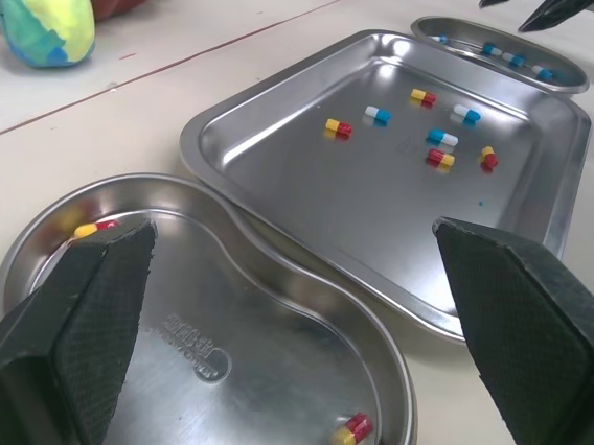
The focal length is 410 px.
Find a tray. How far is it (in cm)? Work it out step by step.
Position in the image: (358, 200)
Edge pixels: (241, 92), (563, 244)
Span in the image = √((563 - 241)² + (244 - 92)²) = 356 px
True span ≈ 21.0 cm
Distance = focal length × true span / span in the image = 410 × 21.0 / 356 = 24.2 cm
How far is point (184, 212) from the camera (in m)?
0.21
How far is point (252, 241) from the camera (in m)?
0.19
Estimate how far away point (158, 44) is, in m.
0.36
